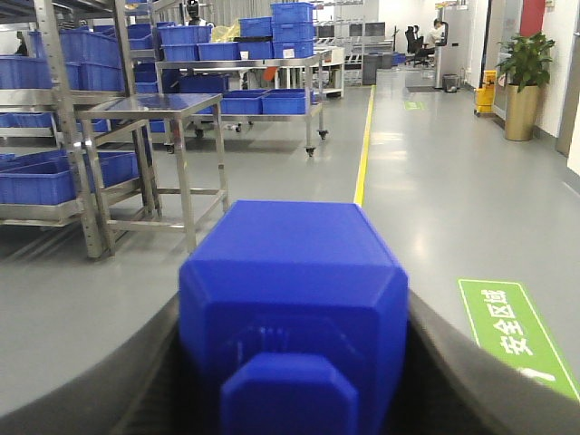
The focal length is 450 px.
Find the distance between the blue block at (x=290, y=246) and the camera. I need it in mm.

Maybe 98mm.

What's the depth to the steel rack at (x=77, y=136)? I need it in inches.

Maybe 84.3in.

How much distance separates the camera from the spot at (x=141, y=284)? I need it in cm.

Looks like 211.6cm.

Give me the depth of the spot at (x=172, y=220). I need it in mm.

That's 2782mm.

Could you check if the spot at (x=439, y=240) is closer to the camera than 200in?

Yes

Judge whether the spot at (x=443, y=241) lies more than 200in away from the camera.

No

